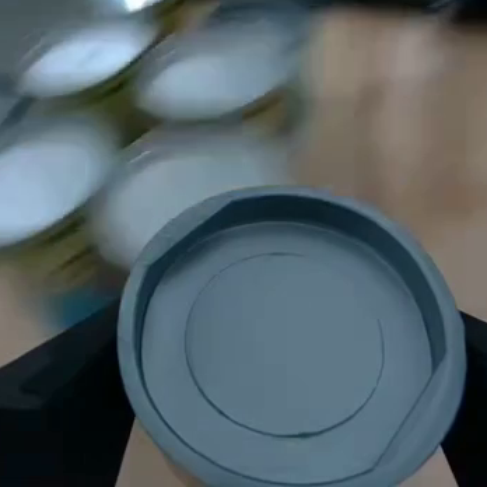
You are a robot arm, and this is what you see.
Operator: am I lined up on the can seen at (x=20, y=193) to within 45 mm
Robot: No.
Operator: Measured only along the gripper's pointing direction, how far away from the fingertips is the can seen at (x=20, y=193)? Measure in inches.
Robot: About 2.8 in.
